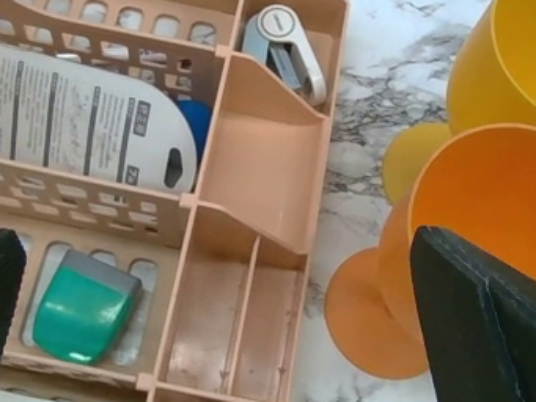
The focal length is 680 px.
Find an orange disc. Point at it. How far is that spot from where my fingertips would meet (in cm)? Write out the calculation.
Where the fingertips would meet: at (215, 243), depth ≈ 14.9 cm
Orange disc: at (373, 341), depth ≈ 37.7 cm
Ahead = object depth - fingertip depth = 37.7 - 14.9 = 22.8 cm
Right of the fingertips ≈ 7.6 cm
Down from the fingertips ≈ 8.4 cm
Distance = √(ahead² + right² + down²) = √(22.8² + 7.6² + 8.4²) = 25.5 cm
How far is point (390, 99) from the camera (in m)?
0.440
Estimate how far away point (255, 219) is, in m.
0.369
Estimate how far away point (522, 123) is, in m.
0.249
